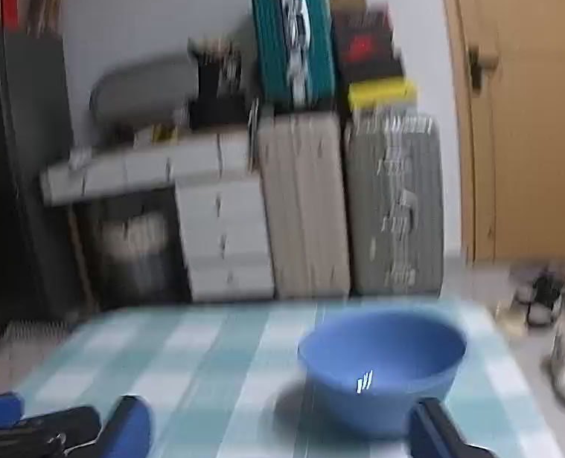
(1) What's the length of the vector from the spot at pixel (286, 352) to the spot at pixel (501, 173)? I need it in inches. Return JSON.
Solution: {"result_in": 71.8}
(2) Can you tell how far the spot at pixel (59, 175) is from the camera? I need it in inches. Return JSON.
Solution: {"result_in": 71.0}
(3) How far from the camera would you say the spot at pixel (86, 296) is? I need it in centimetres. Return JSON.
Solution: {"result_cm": 207.0}
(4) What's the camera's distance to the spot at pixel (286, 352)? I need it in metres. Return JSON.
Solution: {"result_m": 0.609}
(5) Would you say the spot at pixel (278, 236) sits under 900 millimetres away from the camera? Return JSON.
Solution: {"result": false}
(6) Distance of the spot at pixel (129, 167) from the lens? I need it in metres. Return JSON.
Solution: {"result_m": 1.755}
